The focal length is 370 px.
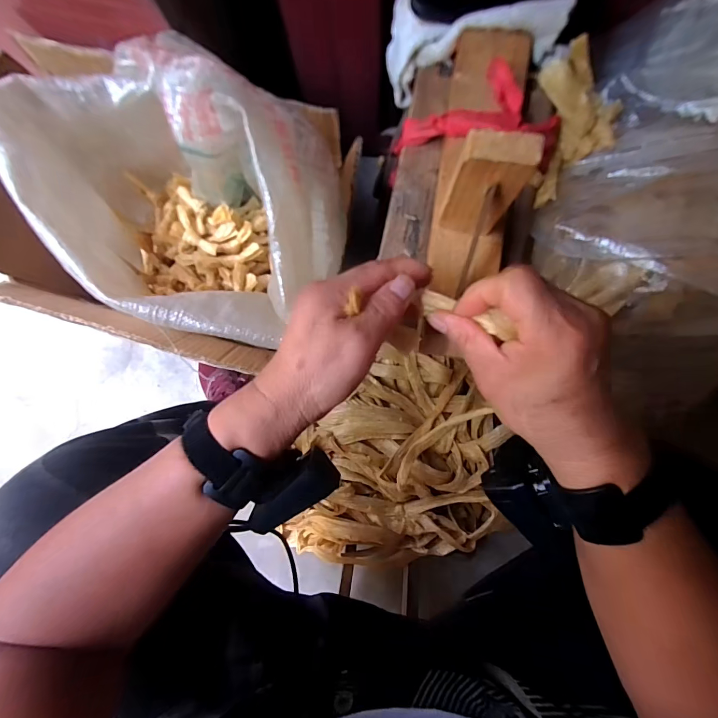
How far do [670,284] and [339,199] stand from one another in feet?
1.016

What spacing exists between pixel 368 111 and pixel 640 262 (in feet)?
1.464

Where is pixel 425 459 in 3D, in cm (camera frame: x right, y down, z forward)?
(11.0, 17.0, 61.5)

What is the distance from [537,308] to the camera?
7.40 inches

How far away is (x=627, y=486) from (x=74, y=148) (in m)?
0.635

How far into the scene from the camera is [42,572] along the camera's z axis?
189mm

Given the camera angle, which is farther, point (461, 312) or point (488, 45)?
point (488, 45)

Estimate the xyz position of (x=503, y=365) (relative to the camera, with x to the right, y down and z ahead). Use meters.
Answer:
(0.082, 0.004, 0.212)

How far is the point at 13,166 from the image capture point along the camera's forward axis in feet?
1.074

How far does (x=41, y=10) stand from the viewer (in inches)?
17.07

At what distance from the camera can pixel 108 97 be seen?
0.384 metres

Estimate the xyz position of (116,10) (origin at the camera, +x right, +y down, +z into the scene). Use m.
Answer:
(-0.317, -0.453, 0.484)

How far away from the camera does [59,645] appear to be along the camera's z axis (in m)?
0.177

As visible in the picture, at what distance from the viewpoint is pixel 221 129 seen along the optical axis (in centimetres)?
32.0

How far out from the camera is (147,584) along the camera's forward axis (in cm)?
20.3

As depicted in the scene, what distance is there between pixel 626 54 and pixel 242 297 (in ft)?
1.492

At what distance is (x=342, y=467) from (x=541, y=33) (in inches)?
21.61

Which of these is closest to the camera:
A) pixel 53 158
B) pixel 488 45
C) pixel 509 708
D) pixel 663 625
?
pixel 663 625

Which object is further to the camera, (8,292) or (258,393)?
(8,292)

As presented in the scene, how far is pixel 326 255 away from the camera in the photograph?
0.407m

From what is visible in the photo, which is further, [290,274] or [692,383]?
[692,383]

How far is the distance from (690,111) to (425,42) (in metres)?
0.253

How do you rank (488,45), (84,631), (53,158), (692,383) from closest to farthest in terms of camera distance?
(84,631), (488,45), (53,158), (692,383)
